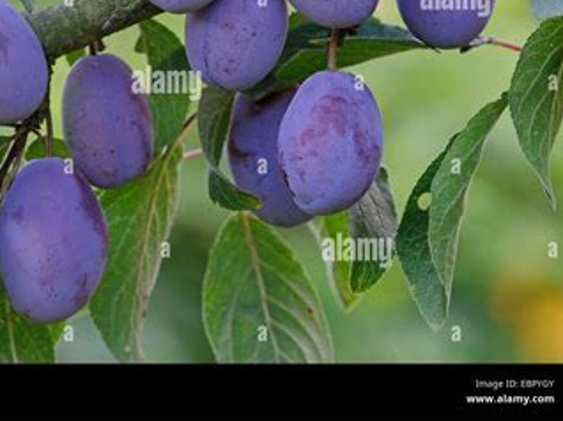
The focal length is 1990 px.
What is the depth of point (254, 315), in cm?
61.7
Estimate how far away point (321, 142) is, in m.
0.49
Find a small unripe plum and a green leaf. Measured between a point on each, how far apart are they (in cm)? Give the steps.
Small unripe plum: at (50, 241), depth ≈ 51.0 cm
Green leaf: at (135, 253), depth ≈ 58.5 cm
Difference in the image plane ≈ 2.2 cm
Depth difference = 58.5 - 51.0 = 7.5 cm
Straight-line distance = √(difference in the image plane² + depth difference²) = √(2.2² + 7.5²) = 7.8 cm
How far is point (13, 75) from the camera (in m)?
0.49
